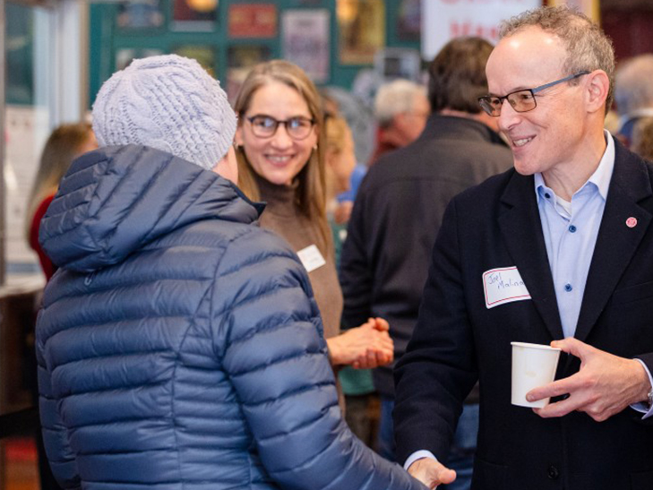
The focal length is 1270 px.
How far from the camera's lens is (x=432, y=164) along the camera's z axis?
12.6ft

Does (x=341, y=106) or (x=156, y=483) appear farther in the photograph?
(x=341, y=106)

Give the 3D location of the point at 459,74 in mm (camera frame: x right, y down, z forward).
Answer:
(412, -526, 3905)

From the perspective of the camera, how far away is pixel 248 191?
3.18 metres

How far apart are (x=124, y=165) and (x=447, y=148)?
2.05 metres

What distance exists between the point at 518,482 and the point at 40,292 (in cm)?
345

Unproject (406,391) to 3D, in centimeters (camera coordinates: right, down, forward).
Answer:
(15, 28, 246)

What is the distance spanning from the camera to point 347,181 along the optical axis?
19.1 feet

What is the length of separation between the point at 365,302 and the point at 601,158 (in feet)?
5.18

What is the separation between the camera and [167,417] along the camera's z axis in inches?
73.3

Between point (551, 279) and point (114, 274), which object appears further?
point (551, 279)

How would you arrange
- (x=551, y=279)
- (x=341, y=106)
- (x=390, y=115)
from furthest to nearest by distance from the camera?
(x=341, y=106) > (x=390, y=115) > (x=551, y=279)

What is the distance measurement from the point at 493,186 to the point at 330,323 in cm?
92

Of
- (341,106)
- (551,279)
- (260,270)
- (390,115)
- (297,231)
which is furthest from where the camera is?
(341,106)

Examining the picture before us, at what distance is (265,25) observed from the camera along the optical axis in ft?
40.8

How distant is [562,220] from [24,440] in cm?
416

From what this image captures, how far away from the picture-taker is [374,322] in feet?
10.6

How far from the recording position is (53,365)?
2066mm

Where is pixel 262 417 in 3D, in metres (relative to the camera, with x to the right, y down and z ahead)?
(-0.09, 0.25, 1.82)

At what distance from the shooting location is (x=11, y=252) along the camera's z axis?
5.68 m

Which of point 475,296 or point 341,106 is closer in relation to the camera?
point 475,296

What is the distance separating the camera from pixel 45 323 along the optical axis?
2.10 meters

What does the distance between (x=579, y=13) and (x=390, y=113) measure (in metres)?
3.54
